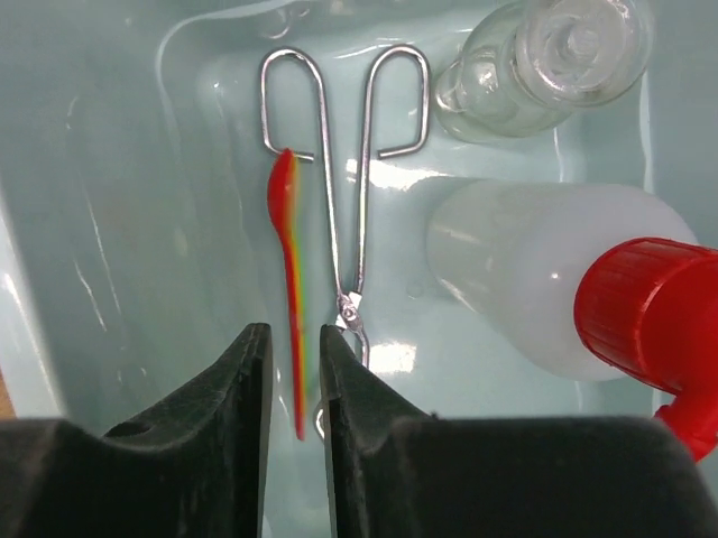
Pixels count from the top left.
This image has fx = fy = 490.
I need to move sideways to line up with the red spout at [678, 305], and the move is 3 inches right.
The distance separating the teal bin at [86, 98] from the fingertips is 3 inches.
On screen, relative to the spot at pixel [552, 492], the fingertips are higher.
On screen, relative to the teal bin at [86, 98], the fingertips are lower.
